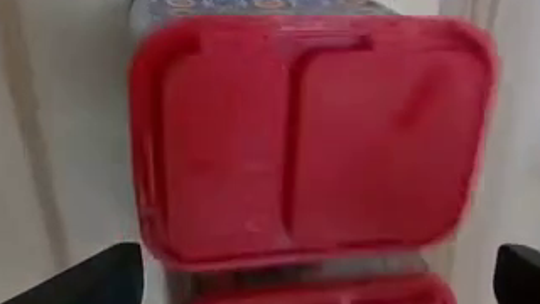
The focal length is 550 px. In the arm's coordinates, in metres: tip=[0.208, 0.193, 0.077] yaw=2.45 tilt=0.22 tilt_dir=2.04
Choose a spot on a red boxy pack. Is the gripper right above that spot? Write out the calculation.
Red boxy pack: at (309, 144)
Going straight down, the gripper lands at: (320, 255)
Offset right in the image ~ -0.003 m
Offset up in the image ~ 0.025 m
Image right, in the arm's axes = (cos(yaw), sin(yaw)) = (cos(2.45), sin(2.45)) = (-0.770, 0.638)
Image up, in the arm's axes = (-sin(yaw), cos(yaw)) = (-0.638, -0.770)
Move = offset right * image right + offset up * image up = -0.003 * (-0.770, 0.638) + 0.025 * (-0.638, -0.770) = (-0.014, -0.021) m
New position = tip + move = (0.208, 0.193) + (-0.014, -0.021) = (0.194, 0.172) m
Length of the move = sqrt((-0.014)**2 + (-0.021)**2) = 0.025 m
Lined up (within 0.02 m)? 0.025 >= 0.02, so no
